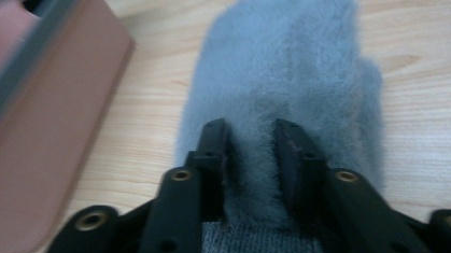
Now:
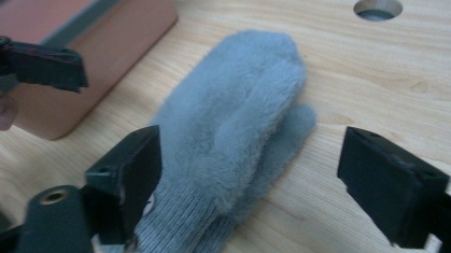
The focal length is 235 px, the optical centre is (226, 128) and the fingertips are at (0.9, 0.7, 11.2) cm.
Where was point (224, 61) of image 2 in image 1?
[240, 43]
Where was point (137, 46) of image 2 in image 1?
[100, 87]
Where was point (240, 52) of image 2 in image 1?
[252, 24]
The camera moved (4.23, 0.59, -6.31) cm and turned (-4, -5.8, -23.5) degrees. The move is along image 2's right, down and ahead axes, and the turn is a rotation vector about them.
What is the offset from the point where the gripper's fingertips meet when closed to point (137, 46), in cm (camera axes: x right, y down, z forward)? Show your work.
Same point in image 1: (100, 87)
Lens distortion: small
Without the rotation = (100, 87) rotated by (4, 5.8, 23.5) degrees = (155, 31)
Disparity in x = 155 - 137 = 18 px
Pixels from centre = 155 - 226 = -71 px
Depth = (focal length · move right - pixels from centre · move ahead) / disparity = (235 · 4.23 - (-71) · (-6.31)) / 18 = (994.05 - 448.01) / 18 = 546.04 / 18 = 30.3 cm
Right of the camera ≈ -11.6 cm
Down from the camera ≈ -10.7 cm
Offset = (right, down, depth) - fingertips = (-11.6, -10.7, 30.3) - (0.9, 0.7, 11.2) = (-12.5, -11.4, 19.1) cm
Between the fingers? no
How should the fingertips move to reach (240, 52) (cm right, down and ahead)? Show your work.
Same point in image 1: (252, 24)
Lens distortion: small
Without the rotation = (252, 24) rotated by (4, 5.8, 23.5) degrees = (322, 27)
Disparity in x = 322 - 240 = 82 px
Pixels from centre = 322 - 226 = 96 px
Depth = (focal length · move right - pixels from centre · move ahead) / disparity = (235 · 4.23 - 96 · (-6.31)) / 82 = (994.05 - (-605.76)) / 82 = 1599.81 / 82 = 19.5 cm
Right of the camera = (x - centre x) · depth / focal length = (240 - 226) · 19.5 / 235 = 1.2 cm
Down from the camera = (y - centre y) · depth / focal length = (52 - 128) · 19.5 / 235 = -6.3 cm
Offset = (right, down, depth) - fingertips = (1.2, -6.3, 19.5) - (0.9, 0.7, 11.2) = (0.3, -7.0, 8.3) cm
Between the fingers? no
